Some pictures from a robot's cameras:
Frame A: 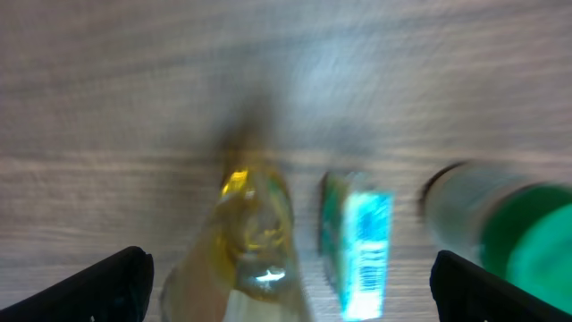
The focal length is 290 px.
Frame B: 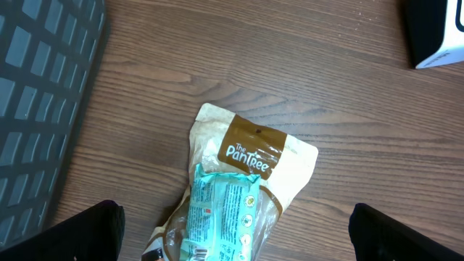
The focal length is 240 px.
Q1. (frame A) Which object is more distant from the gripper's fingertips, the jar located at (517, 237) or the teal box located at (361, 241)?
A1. The jar.

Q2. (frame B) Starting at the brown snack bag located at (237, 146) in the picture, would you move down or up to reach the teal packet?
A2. Down.

